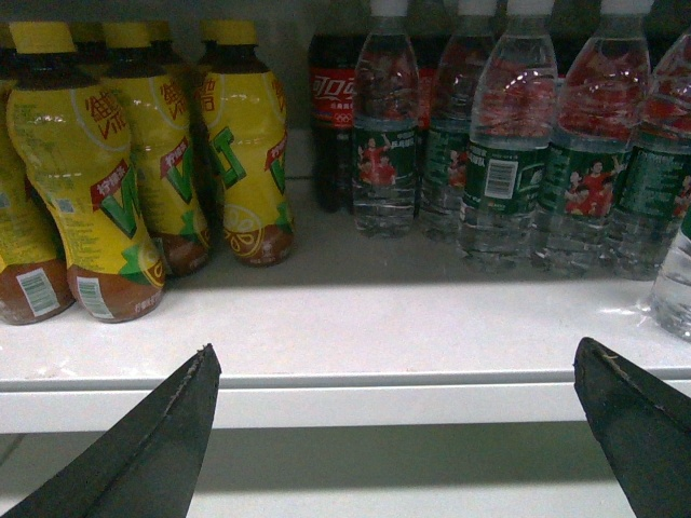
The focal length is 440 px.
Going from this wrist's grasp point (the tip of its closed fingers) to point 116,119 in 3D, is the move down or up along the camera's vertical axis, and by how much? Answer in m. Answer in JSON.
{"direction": "up", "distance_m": 0.122}

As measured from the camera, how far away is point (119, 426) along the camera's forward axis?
7.4 centimetres

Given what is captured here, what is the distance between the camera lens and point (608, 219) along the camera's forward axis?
14.52 inches

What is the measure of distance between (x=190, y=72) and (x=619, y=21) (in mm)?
320

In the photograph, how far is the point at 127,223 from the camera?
307 millimetres

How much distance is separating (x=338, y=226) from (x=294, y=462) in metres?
0.281

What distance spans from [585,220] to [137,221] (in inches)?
13.98

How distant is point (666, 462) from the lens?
0.247 feet

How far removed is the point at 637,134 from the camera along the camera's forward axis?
1.109 ft

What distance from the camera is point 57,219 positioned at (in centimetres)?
29.1

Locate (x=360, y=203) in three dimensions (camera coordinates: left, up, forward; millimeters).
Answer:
(-5, 72, 455)

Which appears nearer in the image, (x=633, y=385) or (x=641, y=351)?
(x=633, y=385)

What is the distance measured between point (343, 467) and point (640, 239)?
1.274 ft

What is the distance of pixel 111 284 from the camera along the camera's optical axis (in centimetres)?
31.3

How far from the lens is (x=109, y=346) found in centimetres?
31.3

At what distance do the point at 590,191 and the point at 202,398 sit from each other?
0.352m

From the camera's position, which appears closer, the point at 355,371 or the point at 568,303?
the point at 355,371

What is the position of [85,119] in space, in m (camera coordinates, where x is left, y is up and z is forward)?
(0.163, 0.093, 0.262)

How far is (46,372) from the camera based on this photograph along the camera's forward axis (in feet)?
0.958

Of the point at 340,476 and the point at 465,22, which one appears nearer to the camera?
the point at 465,22

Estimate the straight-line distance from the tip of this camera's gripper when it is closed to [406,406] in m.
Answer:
0.207

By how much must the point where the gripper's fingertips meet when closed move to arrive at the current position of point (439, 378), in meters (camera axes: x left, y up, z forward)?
(-0.049, -0.050, 0.196)

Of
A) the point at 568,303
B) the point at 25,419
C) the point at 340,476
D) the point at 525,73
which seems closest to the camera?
the point at 25,419

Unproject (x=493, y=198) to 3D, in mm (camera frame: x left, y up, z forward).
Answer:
(-117, 62, 365)

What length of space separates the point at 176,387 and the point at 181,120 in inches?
12.05

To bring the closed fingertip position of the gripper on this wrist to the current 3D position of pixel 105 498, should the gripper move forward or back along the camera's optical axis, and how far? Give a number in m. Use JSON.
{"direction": "back", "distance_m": 0.039}

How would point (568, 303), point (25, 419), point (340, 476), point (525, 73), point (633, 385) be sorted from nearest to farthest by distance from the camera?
1. point (633, 385)
2. point (25, 419)
3. point (525, 73)
4. point (568, 303)
5. point (340, 476)
